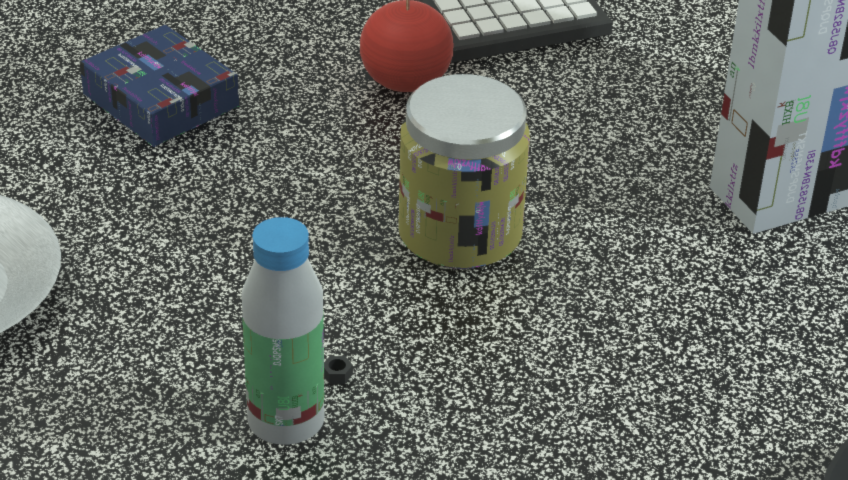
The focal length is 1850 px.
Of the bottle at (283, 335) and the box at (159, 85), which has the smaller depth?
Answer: the bottle
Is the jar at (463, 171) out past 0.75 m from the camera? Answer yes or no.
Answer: yes
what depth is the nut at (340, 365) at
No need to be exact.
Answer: 1.1 m
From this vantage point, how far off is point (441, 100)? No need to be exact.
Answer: 1.2 m
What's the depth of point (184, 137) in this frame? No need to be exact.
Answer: 1.3 m
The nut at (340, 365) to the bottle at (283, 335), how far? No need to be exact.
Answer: 0.1 m
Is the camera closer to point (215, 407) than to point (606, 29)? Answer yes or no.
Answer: yes
